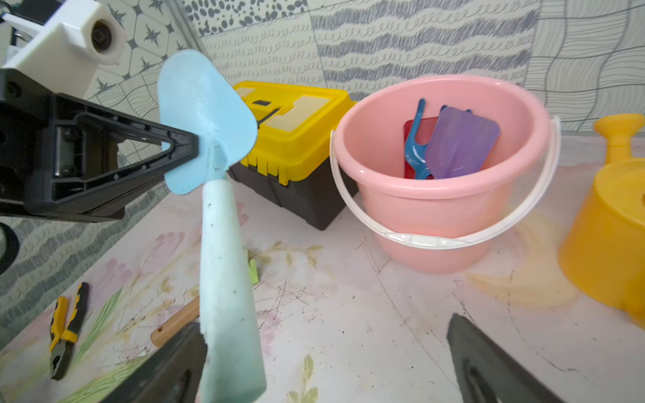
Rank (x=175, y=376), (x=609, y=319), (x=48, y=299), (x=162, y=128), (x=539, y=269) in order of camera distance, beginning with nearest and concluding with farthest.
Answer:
(x=175, y=376), (x=162, y=128), (x=609, y=319), (x=539, y=269), (x=48, y=299)

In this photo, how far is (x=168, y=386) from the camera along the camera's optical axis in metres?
0.079

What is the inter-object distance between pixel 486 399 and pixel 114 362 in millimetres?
508

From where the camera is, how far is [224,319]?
11.0cm

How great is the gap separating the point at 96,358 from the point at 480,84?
25.96 inches

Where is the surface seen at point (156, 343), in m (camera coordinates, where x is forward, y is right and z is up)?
(0.382, -0.236, -0.187)

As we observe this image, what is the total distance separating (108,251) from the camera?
587 mm

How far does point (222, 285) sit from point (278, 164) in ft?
0.840

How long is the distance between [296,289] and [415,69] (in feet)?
1.529

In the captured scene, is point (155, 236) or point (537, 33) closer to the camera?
point (537, 33)

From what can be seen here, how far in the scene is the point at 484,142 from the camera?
320 millimetres

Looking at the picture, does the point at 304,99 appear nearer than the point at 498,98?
No

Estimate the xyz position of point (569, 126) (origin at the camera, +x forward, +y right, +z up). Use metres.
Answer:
(0.483, 0.467, 0.134)

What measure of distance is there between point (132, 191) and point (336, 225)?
33.2cm

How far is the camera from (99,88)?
0.573 metres

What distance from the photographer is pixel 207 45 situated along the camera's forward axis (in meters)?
0.728

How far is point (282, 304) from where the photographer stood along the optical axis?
389 mm

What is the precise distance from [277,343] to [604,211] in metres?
0.380

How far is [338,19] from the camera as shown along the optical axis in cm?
52.9

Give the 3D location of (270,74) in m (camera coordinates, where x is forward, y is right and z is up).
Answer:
(0.702, -0.144, 0.329)

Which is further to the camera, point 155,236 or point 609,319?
point 155,236

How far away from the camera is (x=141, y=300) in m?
0.468

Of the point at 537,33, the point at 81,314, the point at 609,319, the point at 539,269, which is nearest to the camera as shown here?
the point at 609,319
